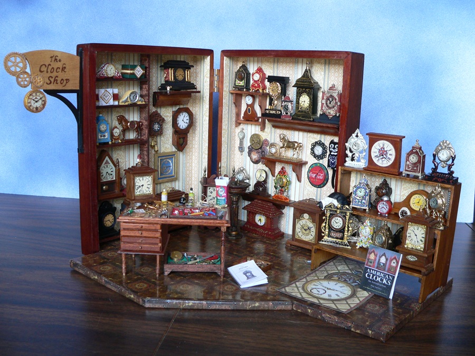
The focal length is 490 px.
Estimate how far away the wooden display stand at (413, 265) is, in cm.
49.4
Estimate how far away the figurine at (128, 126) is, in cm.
61.6
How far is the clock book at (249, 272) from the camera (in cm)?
54.2
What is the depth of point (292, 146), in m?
0.645
